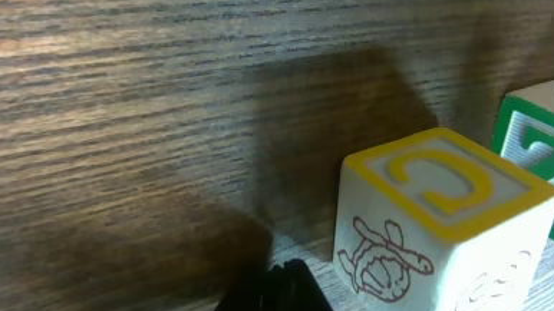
Operator: Give me the depth of the surface at [353, 310].
Robot: 125 millimeters
Operator: depth from camera for the surface at [25, 169]
Robot: 66 millimeters
Operator: What distance separates the surface at [391, 240] from the camera?
Robot: 86 millimeters
Operator: Guess how far the surface at [170, 129] is from the lens.
Robot: 74 millimeters
